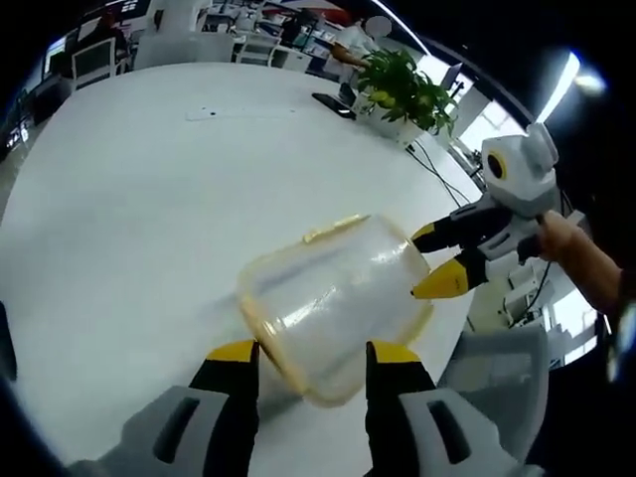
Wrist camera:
Query: Straight-line distance, the spot at [268, 83] to the spot at [419, 100], in centimeters? Reply in plain English.
Result: The distance is about 48.8 centimeters.
Query: Tell me the distance from the viewpoint to the spot at [268, 83]. Use centimeters. Reply in plain English.
Result: Its depth is about 52.6 centimeters.
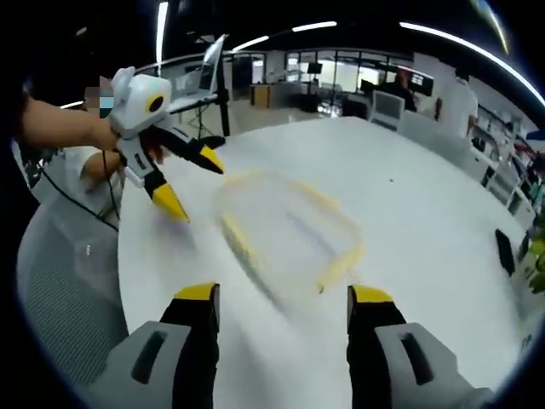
Query: Straight-line distance, the spot at [303, 256] to the spot at [264, 103], in centimeters? Reply in plain English.
Result: The distance is about 507.2 centimeters.
Query: Tell me the distance from the viewpoint to the spot at [203, 176]. Use centimeters. Reply in plain English.
Result: Its depth is about 38.3 centimeters.
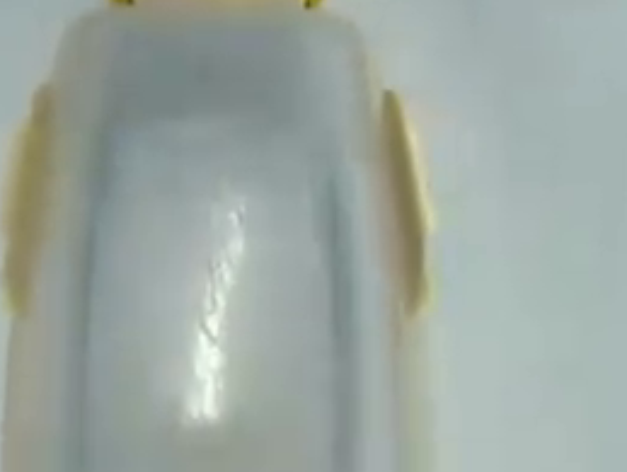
Query: Straight-line distance, the spot at [449, 64] to the spot at [434, 444], in centimeters? Reply in plain English.
Result: The distance is about 20.2 centimeters.
Query: Tell me the distance from the viewpoint to the spot at [577, 144]. Use centimeters. Reply in plain English.
Result: Its depth is about 27.8 centimeters.
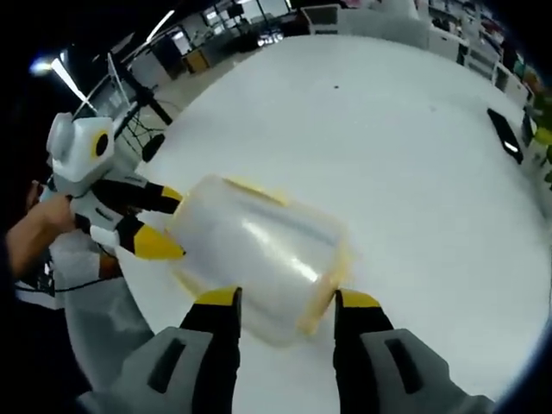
Query: Straight-line distance, the spot at [226, 68] to the spot at [199, 161], in centimeters? Reply in plain English.
Result: The distance is about 371.3 centimeters.
Query: Tell me the distance from the viewpoint to the spot at [199, 161]. Use centimeters. Reply in plain English.
Result: Its depth is about 32.1 centimeters.
